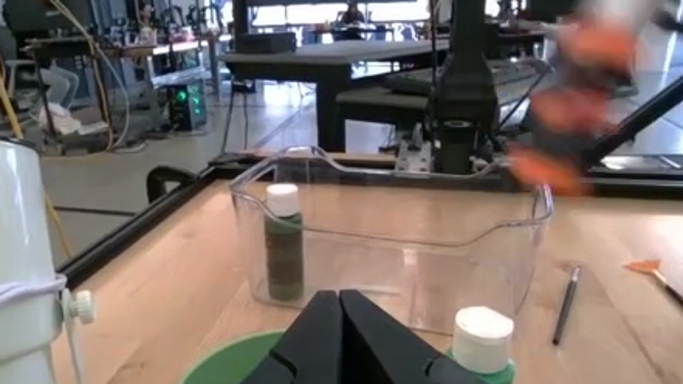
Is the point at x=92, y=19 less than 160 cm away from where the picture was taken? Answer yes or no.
no
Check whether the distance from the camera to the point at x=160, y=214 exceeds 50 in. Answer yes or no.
no
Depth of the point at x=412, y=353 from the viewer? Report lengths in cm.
about 7.5 cm
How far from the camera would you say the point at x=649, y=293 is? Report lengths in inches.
about 18.7 in
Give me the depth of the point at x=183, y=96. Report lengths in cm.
about 450.4 cm
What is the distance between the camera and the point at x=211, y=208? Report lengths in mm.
about 671 mm
